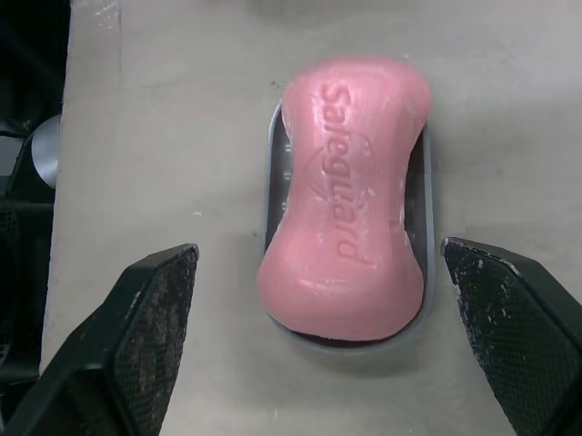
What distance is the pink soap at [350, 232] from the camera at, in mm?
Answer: 92 mm
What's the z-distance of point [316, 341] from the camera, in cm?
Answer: 11.1 cm
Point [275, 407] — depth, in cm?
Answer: 10.8 cm
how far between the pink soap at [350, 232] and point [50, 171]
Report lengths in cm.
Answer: 29.4 cm
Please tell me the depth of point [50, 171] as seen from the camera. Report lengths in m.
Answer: 0.290 m
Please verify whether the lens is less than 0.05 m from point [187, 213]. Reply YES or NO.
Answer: NO
